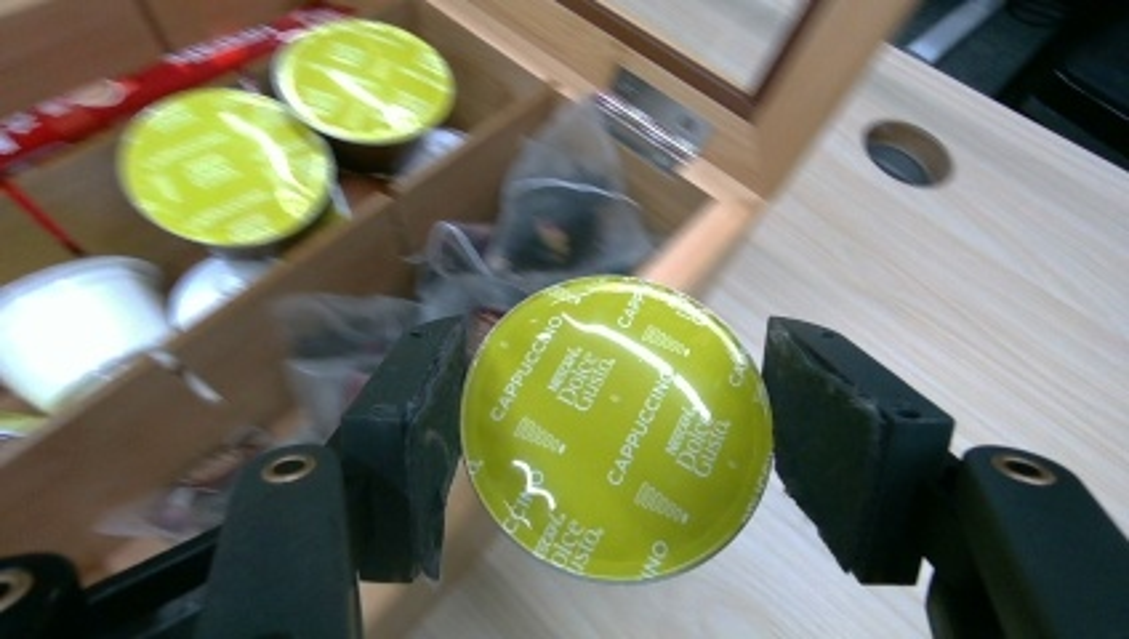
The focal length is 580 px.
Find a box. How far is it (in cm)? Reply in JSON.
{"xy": [531, 57], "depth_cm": 19.7}
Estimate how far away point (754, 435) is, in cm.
8.5
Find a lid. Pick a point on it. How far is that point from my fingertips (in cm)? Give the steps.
Where the fingertips would meet: at (609, 352), depth ≈ 11.2 cm
Lid: at (616, 422), depth ≈ 8.3 cm
Ahead = object depth - fingertip depth = 8.3 - 11.2 = -2.9 cm
Right of the fingertips ≈ -0.1 cm
Down from the fingertips ≈ 0.8 cm
Distance = sqrt(ahead^2 + right^2 + down^2) = sqrt((-2.9)^2 + (-0.1)^2 + 0.8^2) = 3.0 cm
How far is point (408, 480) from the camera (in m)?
0.07
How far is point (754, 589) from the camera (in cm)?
19.2
